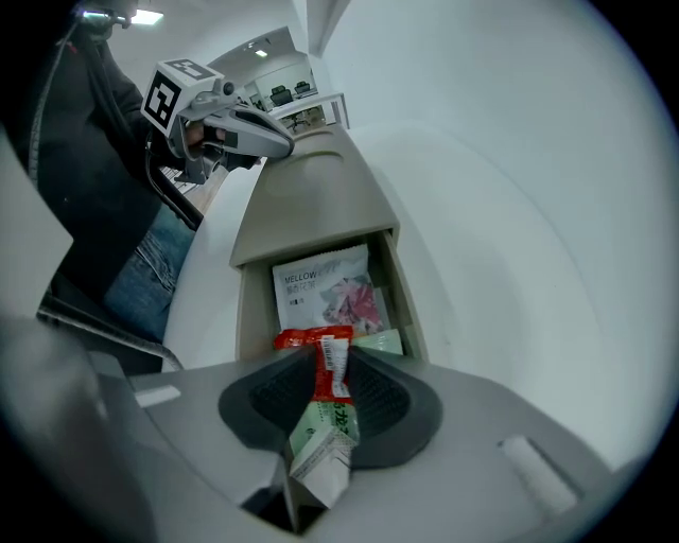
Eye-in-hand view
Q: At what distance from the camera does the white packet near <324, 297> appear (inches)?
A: 4.4
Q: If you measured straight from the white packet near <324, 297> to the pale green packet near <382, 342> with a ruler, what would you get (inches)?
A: 2.0
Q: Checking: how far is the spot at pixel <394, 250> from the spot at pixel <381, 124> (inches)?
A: 18.7
